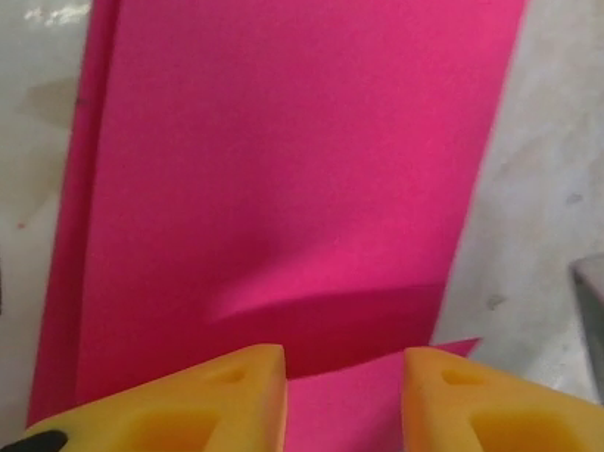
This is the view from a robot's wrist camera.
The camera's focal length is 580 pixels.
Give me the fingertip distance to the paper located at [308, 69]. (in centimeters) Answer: 5.2 centimeters
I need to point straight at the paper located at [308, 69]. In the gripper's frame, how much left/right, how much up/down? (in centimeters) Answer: 0.7 centimeters left, 4.1 centimeters up
